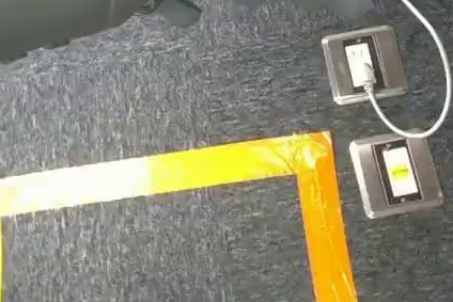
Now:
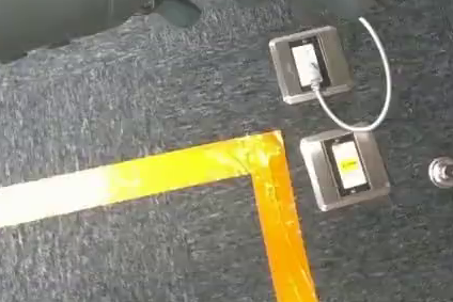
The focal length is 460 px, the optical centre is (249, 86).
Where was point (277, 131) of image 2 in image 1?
[325, 132]
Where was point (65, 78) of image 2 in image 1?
[113, 65]
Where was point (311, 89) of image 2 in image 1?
[364, 90]
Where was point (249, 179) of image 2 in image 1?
[294, 180]
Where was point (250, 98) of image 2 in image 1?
[299, 96]
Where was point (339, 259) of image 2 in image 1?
[384, 270]
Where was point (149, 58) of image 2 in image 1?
[197, 49]
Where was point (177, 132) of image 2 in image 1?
[223, 127]
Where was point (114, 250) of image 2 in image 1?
[154, 241]
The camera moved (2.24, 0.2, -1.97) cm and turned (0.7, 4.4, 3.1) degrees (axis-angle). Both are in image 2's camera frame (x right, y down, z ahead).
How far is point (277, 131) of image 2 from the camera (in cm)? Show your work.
Same point in image 1: (325, 132)
Lens distortion: small
Corrected for the turn = (325, 132) rotated by (-0.7, -4.4, -3.1) degrees = (292, 134)
Disparity in x = 292 − 277 = 15 px
Pixels from centre = 292 − 249 = 43 px
Depth = (focal length × move right − pixels from centre × move ahead) / disparity = (460 × 2.24 − 43 × (-1.97)) / 15 = (1030.4 − (-84.71)) / 15 = 1115.11 / 15 = 74.3 cm
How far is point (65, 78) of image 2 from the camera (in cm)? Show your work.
Same point in image 1: (113, 65)
Lens distortion: small
Corrected for the turn = (113, 65) rotated by (-0.7, -4.4, -3.1) degrees = (73, 79)
Disparity in x = 73 − 65 = 8 px, too small to triangulate
Depth by eye ≈ 77.7 cm
